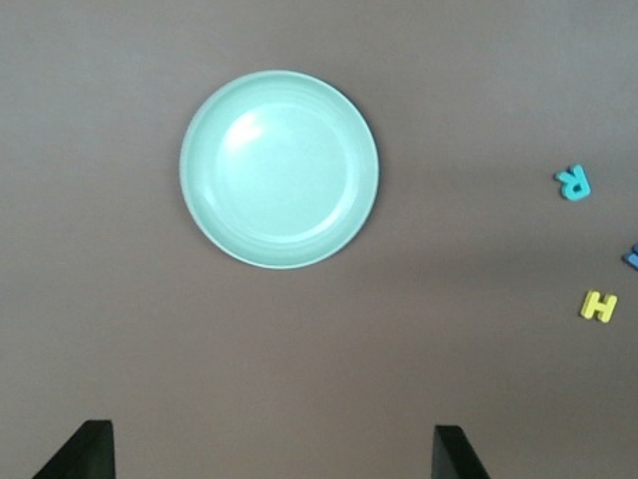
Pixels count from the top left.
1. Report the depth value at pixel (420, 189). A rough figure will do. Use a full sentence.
The camera is separated from pixel (420, 189) by 58 centimeters.
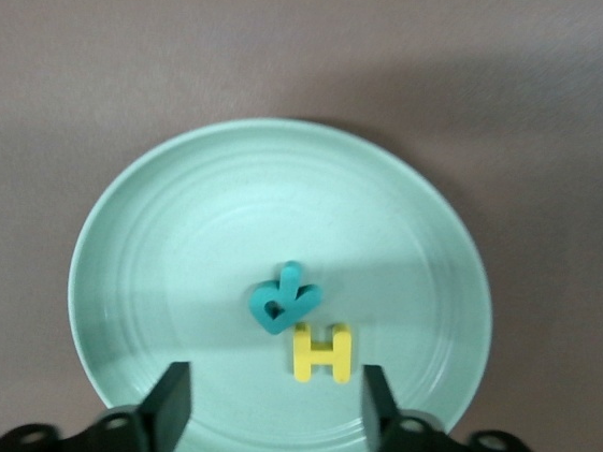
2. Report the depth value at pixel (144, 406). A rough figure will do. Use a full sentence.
The camera is separated from pixel (144, 406) by 12 centimeters.
